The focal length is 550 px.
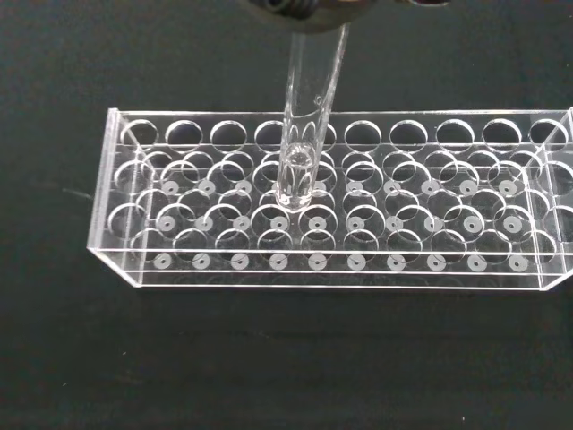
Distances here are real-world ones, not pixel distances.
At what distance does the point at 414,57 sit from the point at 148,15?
0.200 meters

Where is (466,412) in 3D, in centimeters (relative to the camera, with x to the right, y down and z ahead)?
(9.7, 10.8, 30.3)

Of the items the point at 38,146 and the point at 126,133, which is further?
the point at 38,146

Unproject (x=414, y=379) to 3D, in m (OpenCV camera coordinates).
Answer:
(0.071, 0.092, 0.311)

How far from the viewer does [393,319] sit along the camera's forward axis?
32.3 cm

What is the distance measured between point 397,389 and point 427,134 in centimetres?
14.2

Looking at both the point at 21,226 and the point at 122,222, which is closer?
the point at 122,222

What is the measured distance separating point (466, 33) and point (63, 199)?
11.99 inches

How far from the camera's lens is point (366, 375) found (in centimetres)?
31.2

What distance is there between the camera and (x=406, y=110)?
0.377 meters

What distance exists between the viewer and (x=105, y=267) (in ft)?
1.122

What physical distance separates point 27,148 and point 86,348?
0.147m

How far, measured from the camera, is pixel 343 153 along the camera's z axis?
29.6 centimetres

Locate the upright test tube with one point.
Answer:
[306,116]

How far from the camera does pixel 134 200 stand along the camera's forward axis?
0.971 ft

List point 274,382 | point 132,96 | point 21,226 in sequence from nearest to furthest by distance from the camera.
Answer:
point 274,382
point 21,226
point 132,96

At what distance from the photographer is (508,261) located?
0.326m

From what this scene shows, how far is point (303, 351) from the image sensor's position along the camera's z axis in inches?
12.53

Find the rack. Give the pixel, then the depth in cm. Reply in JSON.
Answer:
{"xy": [330, 269], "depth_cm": 31.9}
